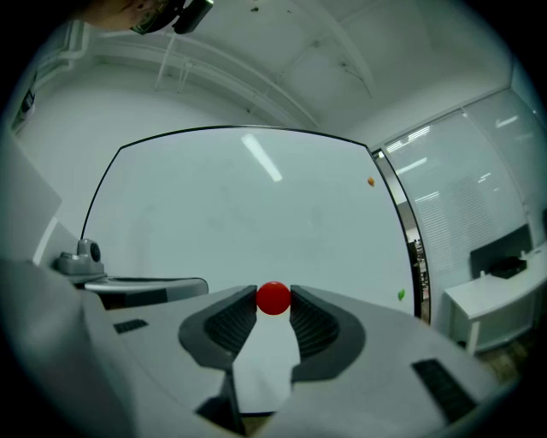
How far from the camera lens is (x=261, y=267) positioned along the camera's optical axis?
0.262 m

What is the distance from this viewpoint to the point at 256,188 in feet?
1.078

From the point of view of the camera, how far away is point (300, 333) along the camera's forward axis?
0.281 ft

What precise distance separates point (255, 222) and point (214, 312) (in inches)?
9.55

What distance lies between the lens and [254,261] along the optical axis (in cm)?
26.4

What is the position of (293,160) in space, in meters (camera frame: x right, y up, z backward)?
(0.060, 0.190, -0.384)

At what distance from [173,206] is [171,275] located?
0.168 metres

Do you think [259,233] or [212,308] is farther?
[259,233]

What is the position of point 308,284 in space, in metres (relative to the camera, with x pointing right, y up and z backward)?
(0.075, -0.140, -0.260)

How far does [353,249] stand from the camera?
303 mm

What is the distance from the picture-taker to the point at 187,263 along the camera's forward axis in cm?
24.1

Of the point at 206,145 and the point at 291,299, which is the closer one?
the point at 291,299

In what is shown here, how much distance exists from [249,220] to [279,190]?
114 millimetres

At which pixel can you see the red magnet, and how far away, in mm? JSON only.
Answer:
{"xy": [273, 297], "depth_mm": 104}

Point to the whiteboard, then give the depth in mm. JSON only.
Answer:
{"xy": [223, 223], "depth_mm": 284}

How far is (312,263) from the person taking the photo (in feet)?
0.915

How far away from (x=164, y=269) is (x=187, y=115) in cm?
161.3

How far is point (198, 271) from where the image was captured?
0.786 feet

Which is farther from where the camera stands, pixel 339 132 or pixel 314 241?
pixel 339 132
